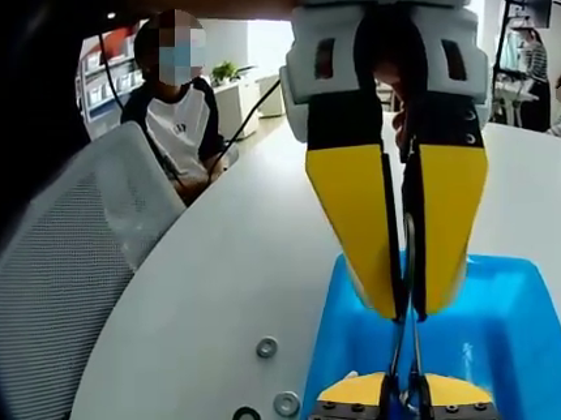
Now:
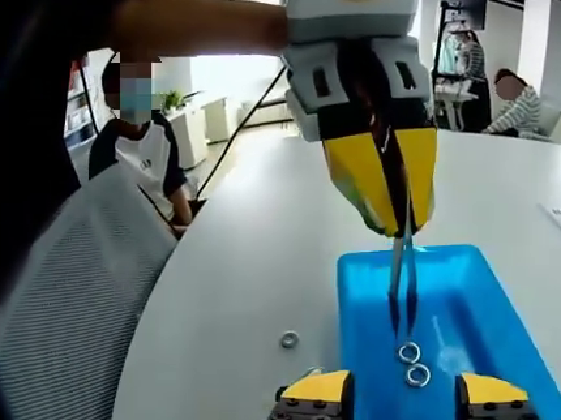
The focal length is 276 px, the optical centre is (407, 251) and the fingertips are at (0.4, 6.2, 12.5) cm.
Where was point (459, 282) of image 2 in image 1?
[506, 308]
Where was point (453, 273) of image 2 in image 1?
[500, 295]
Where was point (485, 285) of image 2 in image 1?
[538, 314]
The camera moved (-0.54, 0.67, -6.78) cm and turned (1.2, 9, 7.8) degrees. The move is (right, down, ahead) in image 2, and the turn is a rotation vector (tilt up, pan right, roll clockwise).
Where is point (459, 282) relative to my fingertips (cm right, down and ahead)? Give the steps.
Match in image 1: (506, 308)
Lens distortion: too large to triangulate
Depth ≈ 25.5 cm
Right of the camera = (x − centre x) × depth ÷ focal length = (459 − 407) × 25.5 ÷ 276 = 4.8 cm
Down from the camera = (y − centre y) × depth ÷ focal length = (282 − 251) × 25.5 ÷ 276 = 2.9 cm
Offset = (right, down, depth) − fingertips = (4.8, 2.9, 25.5) − (0.4, 6.2, 12.5) = (4.4, -3.3, 13.0) cm
Would the fingertips close on that exact spot? no
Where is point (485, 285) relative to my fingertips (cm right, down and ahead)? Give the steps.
Match in image 1: (538, 314)
Lens distortion: too large to triangulate
Depth ≈ 22.0 cm
Right of the camera ≈ 6.4 cm
Down from the camera ≈ 2.8 cm
Offset = (right, down, depth) − fingertips = (6.4, 2.8, 22.0) − (0.4, 6.2, 12.5) = (6.0, -3.4, 9.5) cm
Would the fingertips close on that exact spot? no
